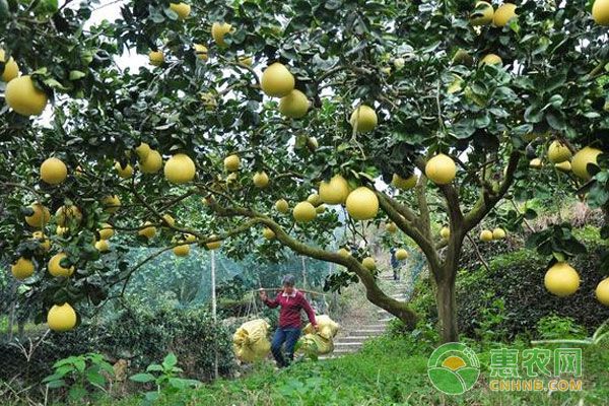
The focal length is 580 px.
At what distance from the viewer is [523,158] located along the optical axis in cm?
294

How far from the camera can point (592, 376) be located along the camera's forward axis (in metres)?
3.45

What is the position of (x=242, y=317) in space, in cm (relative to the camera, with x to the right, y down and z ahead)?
(-108, 197, 1006)

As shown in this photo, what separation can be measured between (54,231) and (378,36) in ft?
8.27

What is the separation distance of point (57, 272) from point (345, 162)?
1471mm

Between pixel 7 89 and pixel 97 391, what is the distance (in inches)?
180

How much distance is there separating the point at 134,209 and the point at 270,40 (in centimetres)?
269

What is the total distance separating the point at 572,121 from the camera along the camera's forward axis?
6.93ft

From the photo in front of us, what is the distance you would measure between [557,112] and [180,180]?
152 centimetres

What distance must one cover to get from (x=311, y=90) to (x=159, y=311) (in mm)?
5508

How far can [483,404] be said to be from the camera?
9.14 feet

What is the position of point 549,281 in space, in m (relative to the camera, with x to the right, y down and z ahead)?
(1.01, 0.32, 2.41)

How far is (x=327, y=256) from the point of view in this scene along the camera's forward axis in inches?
183

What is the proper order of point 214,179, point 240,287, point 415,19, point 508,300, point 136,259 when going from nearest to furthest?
1. point 415,19
2. point 214,179
3. point 508,300
4. point 136,259
5. point 240,287

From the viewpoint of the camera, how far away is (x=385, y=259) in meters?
19.5

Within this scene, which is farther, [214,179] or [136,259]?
[136,259]

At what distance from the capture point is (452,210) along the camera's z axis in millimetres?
4234

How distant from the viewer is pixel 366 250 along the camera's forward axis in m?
5.73

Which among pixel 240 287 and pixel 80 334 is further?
pixel 240 287

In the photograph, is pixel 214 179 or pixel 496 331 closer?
pixel 214 179

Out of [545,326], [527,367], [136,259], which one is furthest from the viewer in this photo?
[136,259]

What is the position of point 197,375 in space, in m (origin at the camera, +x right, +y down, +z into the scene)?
(-1.35, 2.18, 7.39)

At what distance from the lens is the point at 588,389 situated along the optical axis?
2.97m
